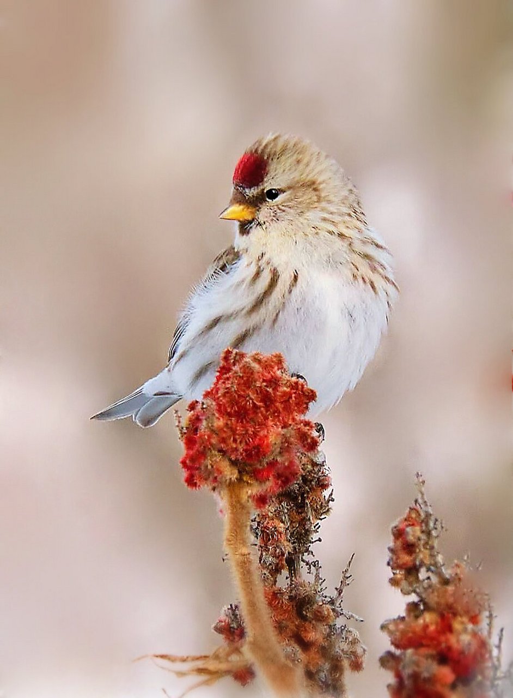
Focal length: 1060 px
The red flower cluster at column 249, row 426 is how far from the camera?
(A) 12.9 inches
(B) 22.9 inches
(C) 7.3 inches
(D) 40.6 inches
(A) 12.9 inches
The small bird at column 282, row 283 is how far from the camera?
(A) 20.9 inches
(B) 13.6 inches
(B) 13.6 inches
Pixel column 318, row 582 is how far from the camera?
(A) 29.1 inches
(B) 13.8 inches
(B) 13.8 inches
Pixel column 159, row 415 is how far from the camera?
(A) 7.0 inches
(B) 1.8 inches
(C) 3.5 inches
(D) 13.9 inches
(D) 13.9 inches
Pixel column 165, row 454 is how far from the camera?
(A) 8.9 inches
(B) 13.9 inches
(B) 13.9 inches
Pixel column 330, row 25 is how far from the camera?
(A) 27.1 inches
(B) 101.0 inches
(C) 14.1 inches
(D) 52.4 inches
(C) 14.1 inches
